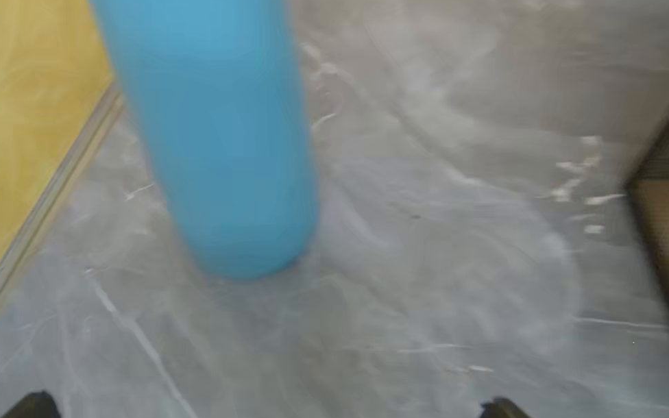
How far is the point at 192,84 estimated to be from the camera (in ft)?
0.60

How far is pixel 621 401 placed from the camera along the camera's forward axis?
0.27 metres

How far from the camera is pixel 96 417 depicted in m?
0.25

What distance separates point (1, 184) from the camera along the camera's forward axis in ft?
1.14

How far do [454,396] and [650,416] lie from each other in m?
0.09

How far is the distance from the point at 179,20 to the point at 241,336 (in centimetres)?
18.0

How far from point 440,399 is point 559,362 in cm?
6.7

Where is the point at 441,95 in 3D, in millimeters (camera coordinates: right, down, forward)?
(82, -86, 378)

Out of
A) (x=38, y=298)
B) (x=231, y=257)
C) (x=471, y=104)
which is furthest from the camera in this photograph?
(x=471, y=104)

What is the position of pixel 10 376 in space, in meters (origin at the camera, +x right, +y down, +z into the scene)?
(-0.201, 0.098, 0.265)

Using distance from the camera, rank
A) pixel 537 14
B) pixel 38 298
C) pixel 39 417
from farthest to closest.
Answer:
pixel 537 14, pixel 38 298, pixel 39 417

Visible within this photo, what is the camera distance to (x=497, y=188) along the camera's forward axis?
33.4 centimetres

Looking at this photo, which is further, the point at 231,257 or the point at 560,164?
the point at 560,164

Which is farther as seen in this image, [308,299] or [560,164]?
[560,164]

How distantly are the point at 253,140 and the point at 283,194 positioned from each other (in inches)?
1.77

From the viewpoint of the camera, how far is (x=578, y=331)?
28.6 cm

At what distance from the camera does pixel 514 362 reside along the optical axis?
10.88 inches

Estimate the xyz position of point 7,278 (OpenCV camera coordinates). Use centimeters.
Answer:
(-26.6, 5.4, 34.1)

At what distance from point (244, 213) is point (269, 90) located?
69 millimetres

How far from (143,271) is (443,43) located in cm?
30.3

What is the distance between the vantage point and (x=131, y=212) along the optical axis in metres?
0.33

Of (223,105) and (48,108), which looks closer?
(223,105)

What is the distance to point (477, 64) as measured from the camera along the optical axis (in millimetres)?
395
